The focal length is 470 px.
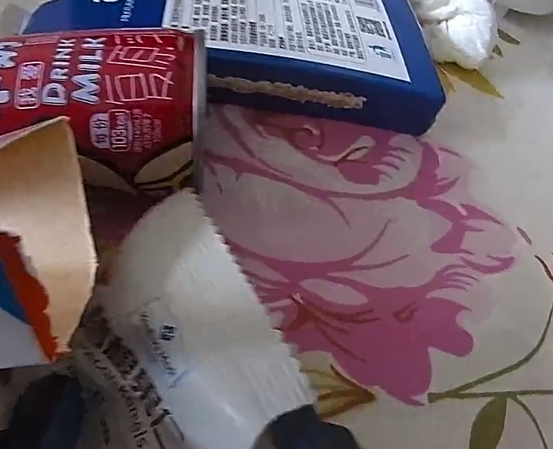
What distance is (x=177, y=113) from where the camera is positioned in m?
0.11

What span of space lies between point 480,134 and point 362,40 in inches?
2.76

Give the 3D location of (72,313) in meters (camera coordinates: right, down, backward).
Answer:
(-0.033, 0.014, -0.070)

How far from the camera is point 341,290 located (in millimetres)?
144

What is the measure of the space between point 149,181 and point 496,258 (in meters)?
0.13

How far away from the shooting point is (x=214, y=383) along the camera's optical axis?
96 mm

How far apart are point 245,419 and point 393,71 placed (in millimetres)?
133

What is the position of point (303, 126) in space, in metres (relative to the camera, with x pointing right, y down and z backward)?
(0.011, -0.037, -0.175)

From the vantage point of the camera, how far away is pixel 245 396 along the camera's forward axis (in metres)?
0.10

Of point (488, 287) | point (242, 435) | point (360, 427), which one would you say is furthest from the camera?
point (488, 287)

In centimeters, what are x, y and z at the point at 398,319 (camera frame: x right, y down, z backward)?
(3.9, 2.9, -14.3)

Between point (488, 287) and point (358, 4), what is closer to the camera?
point (488, 287)

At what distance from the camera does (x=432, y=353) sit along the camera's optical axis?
139 millimetres

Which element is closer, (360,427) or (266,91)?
(360,427)

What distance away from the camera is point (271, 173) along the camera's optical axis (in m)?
0.16

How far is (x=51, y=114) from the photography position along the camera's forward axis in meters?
0.11

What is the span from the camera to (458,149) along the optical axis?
189mm

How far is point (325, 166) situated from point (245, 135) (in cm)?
3.0

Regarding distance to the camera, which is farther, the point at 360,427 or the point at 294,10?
the point at 294,10

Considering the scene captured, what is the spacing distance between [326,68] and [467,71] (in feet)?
0.35

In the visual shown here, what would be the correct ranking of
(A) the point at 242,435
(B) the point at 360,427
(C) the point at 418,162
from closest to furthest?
(A) the point at 242,435 < (B) the point at 360,427 < (C) the point at 418,162

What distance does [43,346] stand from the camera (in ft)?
0.21
